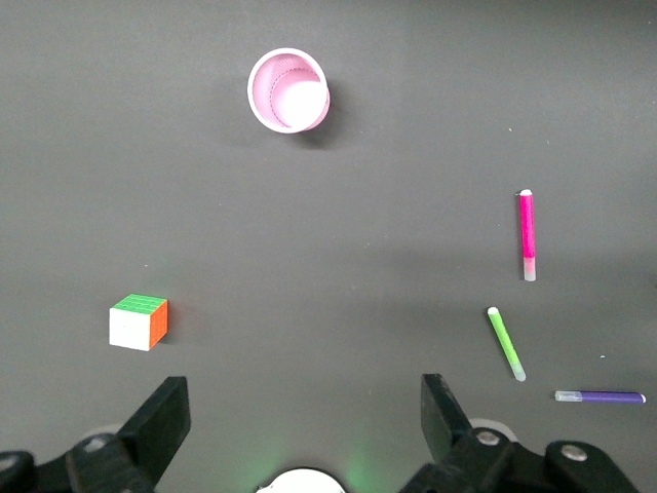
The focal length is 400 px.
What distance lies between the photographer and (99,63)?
1.780ft

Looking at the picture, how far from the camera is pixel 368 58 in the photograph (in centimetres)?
51.9

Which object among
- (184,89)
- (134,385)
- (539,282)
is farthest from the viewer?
(134,385)

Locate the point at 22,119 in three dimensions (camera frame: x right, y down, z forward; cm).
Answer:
(-44.7, -18.9, 57.0)

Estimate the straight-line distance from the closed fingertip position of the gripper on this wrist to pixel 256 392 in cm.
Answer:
54.3

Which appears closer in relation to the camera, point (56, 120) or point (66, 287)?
point (56, 120)

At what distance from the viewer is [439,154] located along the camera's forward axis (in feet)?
1.788

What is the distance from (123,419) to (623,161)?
88.4cm

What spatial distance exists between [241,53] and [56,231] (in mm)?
393

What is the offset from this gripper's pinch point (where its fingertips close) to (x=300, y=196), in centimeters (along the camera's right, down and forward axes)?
(-3.5, -14.0, 40.9)

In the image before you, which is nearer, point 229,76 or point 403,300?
point 229,76

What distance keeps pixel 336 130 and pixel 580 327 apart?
1.530ft

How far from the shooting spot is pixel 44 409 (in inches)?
27.63

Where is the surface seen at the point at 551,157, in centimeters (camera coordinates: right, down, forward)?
(29.9, -12.7, 53.6)

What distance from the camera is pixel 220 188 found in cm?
57.7

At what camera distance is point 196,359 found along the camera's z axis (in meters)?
0.655

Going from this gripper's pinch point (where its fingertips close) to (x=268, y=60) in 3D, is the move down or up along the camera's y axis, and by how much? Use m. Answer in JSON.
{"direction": "up", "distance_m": 0.273}

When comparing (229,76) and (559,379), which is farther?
(559,379)

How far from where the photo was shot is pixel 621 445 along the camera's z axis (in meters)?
0.645

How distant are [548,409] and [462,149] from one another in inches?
17.30

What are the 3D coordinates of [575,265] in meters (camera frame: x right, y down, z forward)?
(0.353, 0.021, 0.572)

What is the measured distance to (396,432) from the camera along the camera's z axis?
667 millimetres

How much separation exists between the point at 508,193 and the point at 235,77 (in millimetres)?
408

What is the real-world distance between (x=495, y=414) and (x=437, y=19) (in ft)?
1.950

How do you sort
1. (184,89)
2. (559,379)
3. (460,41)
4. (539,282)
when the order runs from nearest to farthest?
(460,41) → (184,89) → (539,282) → (559,379)

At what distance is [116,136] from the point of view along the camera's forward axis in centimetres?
56.7

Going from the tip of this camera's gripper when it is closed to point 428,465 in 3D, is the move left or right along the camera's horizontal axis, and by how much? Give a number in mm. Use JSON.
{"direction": "right", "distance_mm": 31}
